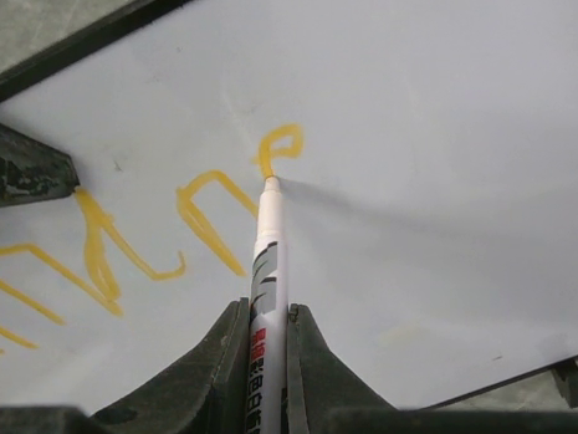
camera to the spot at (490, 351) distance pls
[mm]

Around 308 millimetres.

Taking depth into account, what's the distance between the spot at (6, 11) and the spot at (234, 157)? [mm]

roughly 394 millimetres

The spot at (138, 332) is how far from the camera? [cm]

Depth: 23.1 centimetres.

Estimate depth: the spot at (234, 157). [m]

Its depth is about 0.168 metres.

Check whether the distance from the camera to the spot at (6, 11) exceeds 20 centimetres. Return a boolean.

True

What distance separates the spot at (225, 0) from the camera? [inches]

Its depth is about 5.1 inches.

